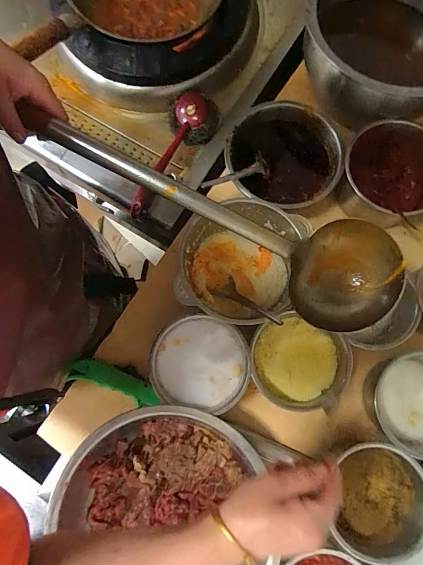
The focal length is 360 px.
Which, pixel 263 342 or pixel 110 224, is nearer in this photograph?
pixel 263 342

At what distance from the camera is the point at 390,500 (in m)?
0.49

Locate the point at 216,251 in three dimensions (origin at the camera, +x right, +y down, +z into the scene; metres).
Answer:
(0.009, -0.050, 0.570)

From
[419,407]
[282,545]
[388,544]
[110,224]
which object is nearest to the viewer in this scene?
[282,545]

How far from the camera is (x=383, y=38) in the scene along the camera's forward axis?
66.1 cm

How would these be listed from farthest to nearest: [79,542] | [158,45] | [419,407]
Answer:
1. [158,45]
2. [419,407]
3. [79,542]

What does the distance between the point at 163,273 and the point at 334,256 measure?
0.931 ft

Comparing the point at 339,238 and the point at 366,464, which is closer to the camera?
the point at 339,238

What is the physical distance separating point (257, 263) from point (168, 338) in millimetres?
181

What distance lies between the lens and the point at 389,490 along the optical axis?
498mm

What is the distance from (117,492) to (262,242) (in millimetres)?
403

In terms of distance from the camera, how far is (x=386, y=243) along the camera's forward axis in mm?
378

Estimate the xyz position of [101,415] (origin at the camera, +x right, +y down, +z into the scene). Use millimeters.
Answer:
(-168, 203, 545)

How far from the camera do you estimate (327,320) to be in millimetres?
394

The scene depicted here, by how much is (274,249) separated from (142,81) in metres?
0.51

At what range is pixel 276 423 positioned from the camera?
54.1 cm

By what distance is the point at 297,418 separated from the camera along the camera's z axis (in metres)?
0.54

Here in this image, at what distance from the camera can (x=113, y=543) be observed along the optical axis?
0.31 m

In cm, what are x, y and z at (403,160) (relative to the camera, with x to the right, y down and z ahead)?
(30.8, -19.5, 57.2)

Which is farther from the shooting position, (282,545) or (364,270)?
(364,270)

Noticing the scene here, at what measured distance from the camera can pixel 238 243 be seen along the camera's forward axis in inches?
22.51

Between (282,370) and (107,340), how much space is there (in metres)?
0.27

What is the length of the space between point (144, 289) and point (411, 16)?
25.76 inches
